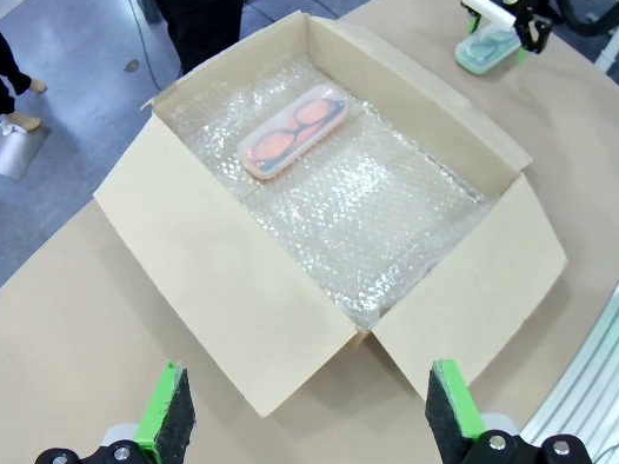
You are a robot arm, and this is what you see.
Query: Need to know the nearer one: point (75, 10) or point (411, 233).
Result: Point (411, 233)
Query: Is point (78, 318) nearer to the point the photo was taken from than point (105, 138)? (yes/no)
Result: Yes
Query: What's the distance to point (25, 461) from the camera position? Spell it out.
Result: Forty centimetres
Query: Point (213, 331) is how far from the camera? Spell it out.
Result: Forty-one centimetres
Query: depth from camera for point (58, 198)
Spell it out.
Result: One hundred fifty-eight centimetres
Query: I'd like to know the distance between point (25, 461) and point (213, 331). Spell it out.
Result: Thirty-three centimetres
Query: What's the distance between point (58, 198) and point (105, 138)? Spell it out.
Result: Thirty-three centimetres
